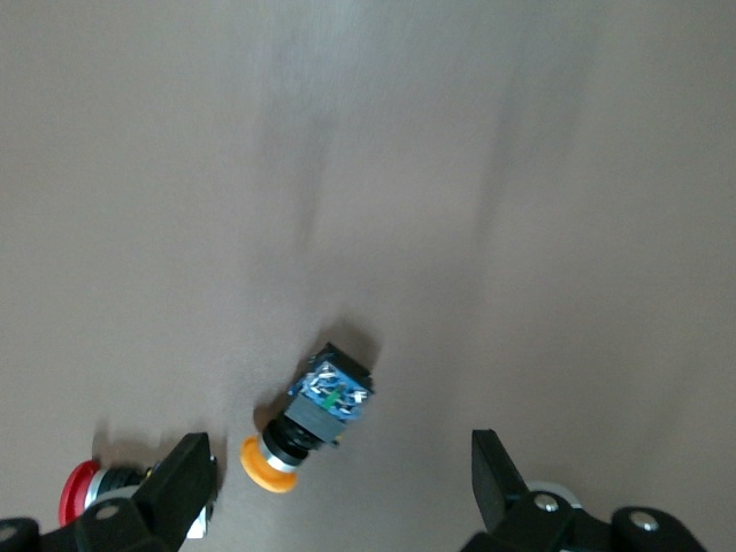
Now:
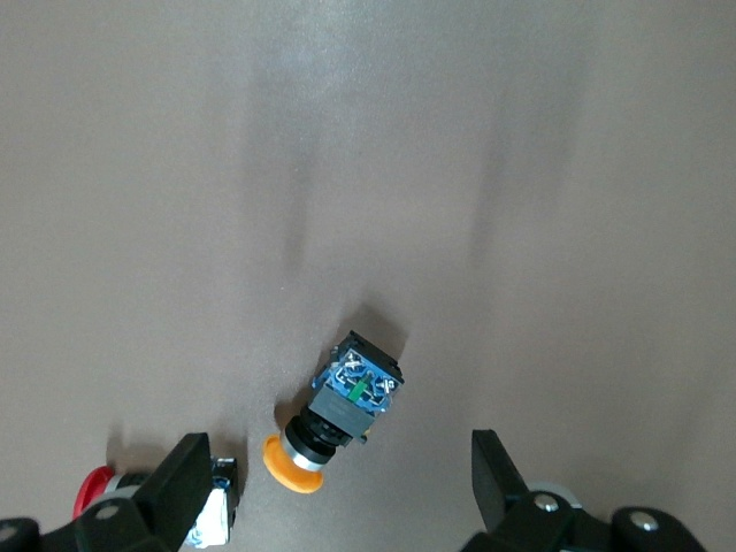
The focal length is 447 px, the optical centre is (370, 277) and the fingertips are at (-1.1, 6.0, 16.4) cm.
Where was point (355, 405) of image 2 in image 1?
[328, 413]
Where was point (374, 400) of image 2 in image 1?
[345, 409]
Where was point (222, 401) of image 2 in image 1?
[205, 402]
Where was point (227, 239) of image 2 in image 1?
[228, 240]
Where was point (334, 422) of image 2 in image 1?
[307, 428]
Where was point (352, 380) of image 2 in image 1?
[326, 390]
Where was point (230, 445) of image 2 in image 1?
[212, 444]
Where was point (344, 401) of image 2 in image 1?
[318, 409]
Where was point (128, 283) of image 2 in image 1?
[120, 286]
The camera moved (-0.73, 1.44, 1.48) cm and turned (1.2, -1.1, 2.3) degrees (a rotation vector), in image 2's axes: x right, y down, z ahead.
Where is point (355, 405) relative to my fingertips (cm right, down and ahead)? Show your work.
Same point in image 1: (328, 413)
Lens distortion: small
Without the rotation = (328, 413) rotated by (-1.2, 1.1, -2.3) degrees = (342, 424)
Disparity in y = 424 − 405 = 19 px
Pixels from centre = 424 − 277 = 147 px
Depth = (focal length × move down − pixels from centre × move ahead) ÷ disparity = (447 × 1.44 − 147 × 1.48) ÷ 19 = (643.68 − 217.56) ÷ 19 = 426.12 ÷ 19 = 22.4 cm
Right of the camera = (x − centre x) × depth ÷ focal length = (355 − 370) × 22.4 ÷ 447 = -0.8 cm
Down from the camera = (y − centre y) × depth ÷ focal length = (405 − 277) × 22.4 ÷ 447 = 6.4 cm
Offset = (right, down, depth) − fingertips = (-0.8, 6.4, 22.4) − (-1.1, 6.0, 16.4) = (0.3, 0.4, 6.0) cm
Is that point where the fingertips would close? no
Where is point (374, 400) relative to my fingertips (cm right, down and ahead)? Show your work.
Same point in image 1: (345, 409)
Lens distortion: small
Without the rotation = (345, 409) rotated by (-1.2, 1.1, -2.3) degrees = (359, 420)
Disparity in y = 420 − 400 = 20 px
Pixels from centre = 420 − 277 = 143 px
Depth = (focal length × move down − pixels from centre × move ahead) ÷ disparity = (447 × 1.44 − 143 × 1.48) ÷ 20 = (643.68 − 211.64) ÷ 20 = 432.04 ÷ 20 = 21.6 cm
Right of the camera = (x − centre x) × depth ÷ focal length = (374 − 370) × 21.6 ÷ 447 = 0.2 cm
Down from the camera = (y − centre y) × depth ÷ focal length = (400 − 277) × 21.6 ÷ 447 = 5.9 cm
Offset = (right, down, depth) − fingertips = (0.2, 5.9, 21.6) − (-1.1, 6.0, 16.4) = (1.3, -0.1, 5.2) cm
Is that point where the fingertips would close? no
